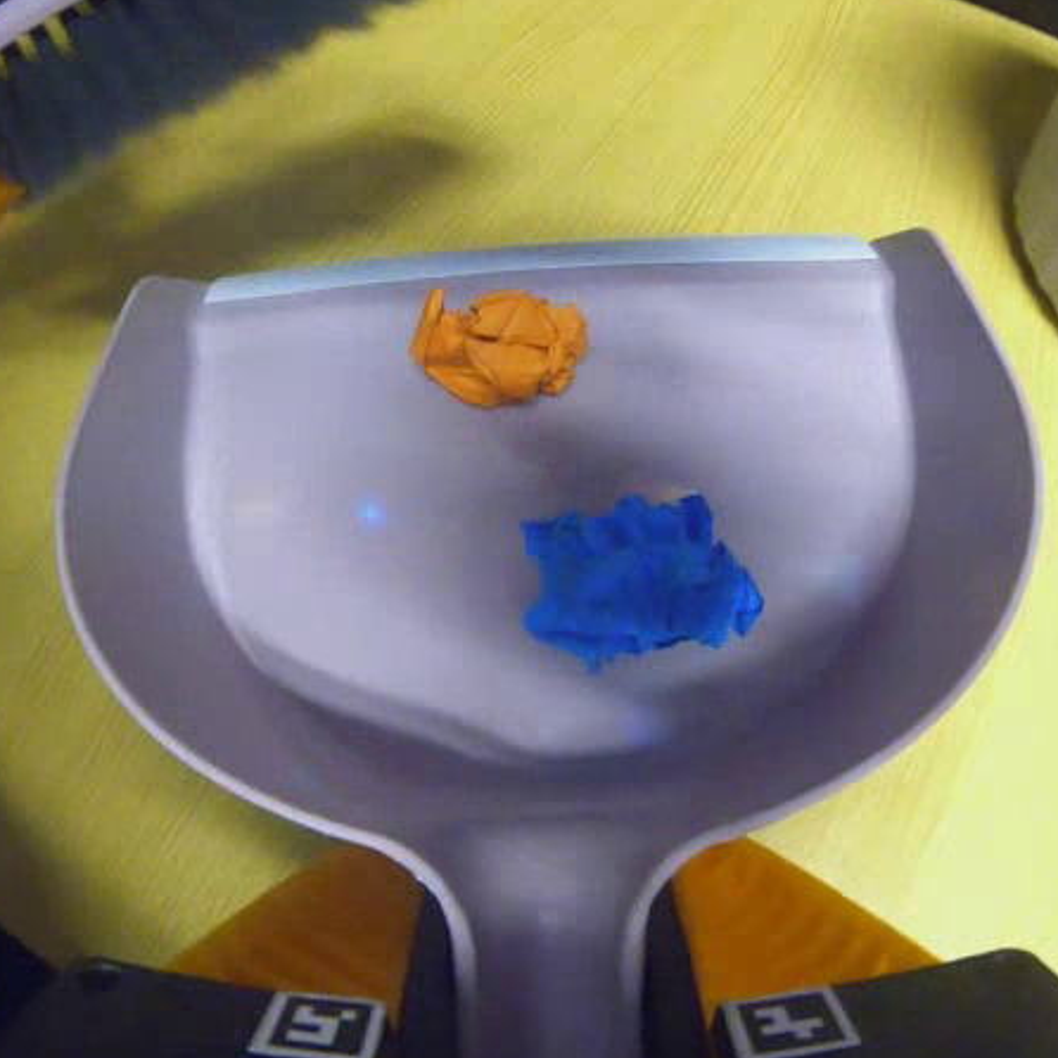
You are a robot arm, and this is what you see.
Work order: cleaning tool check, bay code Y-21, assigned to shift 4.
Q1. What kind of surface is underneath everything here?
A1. A yellow surface with a wood-like grain

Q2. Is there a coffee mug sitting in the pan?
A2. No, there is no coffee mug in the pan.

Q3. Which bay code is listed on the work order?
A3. Y-21

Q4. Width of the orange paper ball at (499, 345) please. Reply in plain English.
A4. Maybe 40 mm.

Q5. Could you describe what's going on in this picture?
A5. A gripper with orange fingers holds a grayish-purple dustpan by its handle over a yellow surface. Two crumpled pieces, one orange and one blue, are lying in the pan. Part of a brush with dark bristles shows at the upper left.

